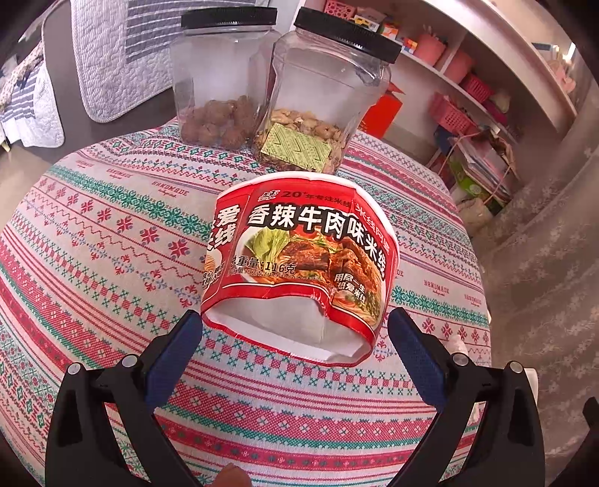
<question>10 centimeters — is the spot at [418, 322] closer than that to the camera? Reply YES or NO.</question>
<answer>NO.</answer>
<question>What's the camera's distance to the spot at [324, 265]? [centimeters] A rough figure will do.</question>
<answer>Around 10 centimeters.</answer>
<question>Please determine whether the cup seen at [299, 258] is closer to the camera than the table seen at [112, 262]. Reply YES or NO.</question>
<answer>YES.</answer>
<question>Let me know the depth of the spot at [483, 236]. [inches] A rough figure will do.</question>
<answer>Around 25 inches.</answer>
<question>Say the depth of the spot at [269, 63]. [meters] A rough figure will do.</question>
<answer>Around 0.15 meters.</answer>
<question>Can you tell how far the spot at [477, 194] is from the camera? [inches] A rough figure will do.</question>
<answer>Around 25 inches.</answer>
